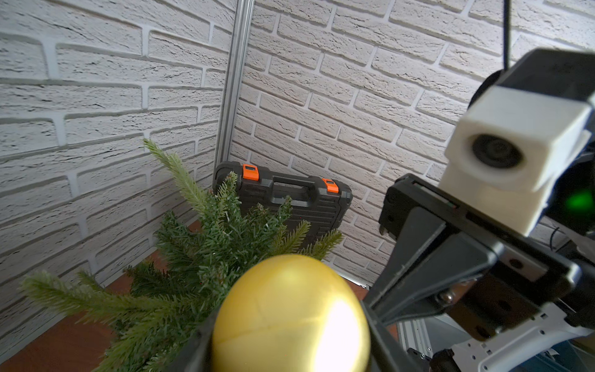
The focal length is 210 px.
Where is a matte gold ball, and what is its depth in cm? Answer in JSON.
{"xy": [292, 323], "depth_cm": 6.9}
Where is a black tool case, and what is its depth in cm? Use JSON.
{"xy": [321, 197], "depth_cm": 56.7}
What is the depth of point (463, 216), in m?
0.142
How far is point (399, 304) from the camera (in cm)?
12.2
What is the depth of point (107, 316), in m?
0.177
